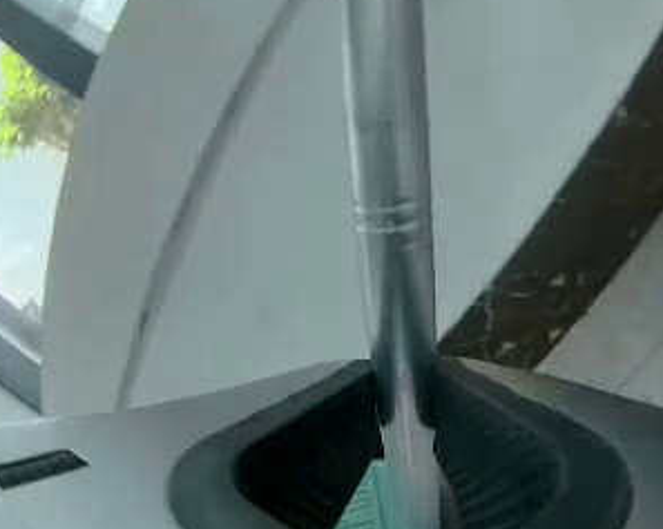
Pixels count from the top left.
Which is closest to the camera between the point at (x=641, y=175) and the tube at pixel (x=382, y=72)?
the tube at pixel (x=382, y=72)

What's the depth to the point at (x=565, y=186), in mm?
172 mm

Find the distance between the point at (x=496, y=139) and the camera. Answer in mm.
167 mm

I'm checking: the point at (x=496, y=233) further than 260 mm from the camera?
nope

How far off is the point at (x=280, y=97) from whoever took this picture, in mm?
171 mm

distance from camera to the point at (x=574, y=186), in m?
0.171 m

